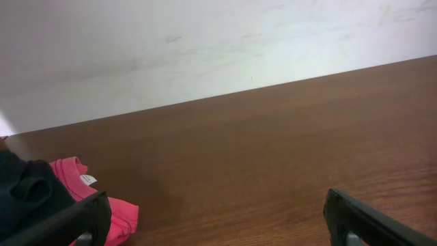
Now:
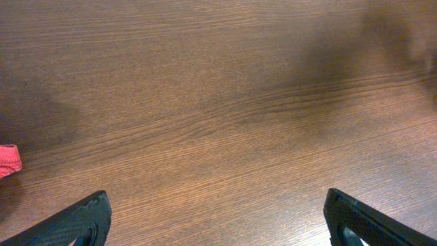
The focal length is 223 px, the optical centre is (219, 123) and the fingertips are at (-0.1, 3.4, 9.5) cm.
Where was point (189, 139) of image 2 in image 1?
[284, 225]
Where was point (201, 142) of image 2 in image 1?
[298, 228]
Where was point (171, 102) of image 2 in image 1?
[262, 192]
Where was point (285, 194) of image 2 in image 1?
out of view
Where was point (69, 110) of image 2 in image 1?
[175, 199]
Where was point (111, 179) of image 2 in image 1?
out of view
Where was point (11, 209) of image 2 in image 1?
out of view
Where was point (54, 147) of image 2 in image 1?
[159, 228]
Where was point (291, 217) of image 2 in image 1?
out of view
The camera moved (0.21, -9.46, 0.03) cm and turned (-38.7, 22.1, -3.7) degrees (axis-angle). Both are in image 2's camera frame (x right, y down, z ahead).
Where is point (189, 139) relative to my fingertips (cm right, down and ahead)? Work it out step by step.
Same point in image 1: (284, 225)
Lens distortion: small
Without the rotation = (284, 225) rotated by (38.7, -22.1, 3.7) degrees = (190, 65)
Shift in y = 65 - 139 = -74 px
Pixels from centre = 65 - 123 = -58 px
Depth = (focal length · move down - pixels from centre · move ahead) / shift = (223 · (-9.46) - (-58) · 0.03) / (-74) = (-2109.58 - (-1.74)) / (-74) = -2107.84 / (-74) = 28.5 cm
Right of the camera = (x - centre x) · depth / focal length = (189 - 219) · 28.5 / 223 = -3.8 cm
Down from the camera = (y - centre y) · depth / focal length = (139 - 123) · 28.5 / 223 = 2.0 cm
Offset = (right, down, depth) - fingertips = (-3.8, 2.0, 28.5) - (-0.1, 3.4, 9.5) = (-3.7, -1.4, 19.0) cm
Would closing now pinch that exact spot? no
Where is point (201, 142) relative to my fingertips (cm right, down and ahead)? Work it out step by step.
Same point in image 1: (298, 228)
Lens distortion: small
Without the rotation = (298, 228) rotated by (38.7, -22.1, 3.7) degrees = (202, 68)
Shift in y = 68 - 142 = -74 px
Pixels from centre = 68 - 123 = -55 px
Depth = (focal length · move down - pixels from centre · move ahead) / shift = (223 · (-9.46) - (-55) · 0.03) / (-74) = (-2109.58 - (-1.65)) / (-74) = -2107.93 / (-74) = 28.5 cm
Right of the camera = (x - centre x) · depth / focal length = (201 - 219) · 28.5 / 223 = -2.3 cm
Down from the camera = (y - centre y) · depth / focal length = (142 - 123) · 28.5 / 223 = 2.4 cm
Offset = (right, down, depth) - fingertips = (-2.3, 2.4, 28.5) - (-0.1, 3.4, 9.5) = (-2.2, -1.0, 19.0) cm
Would closing now pinch that exact spot? no
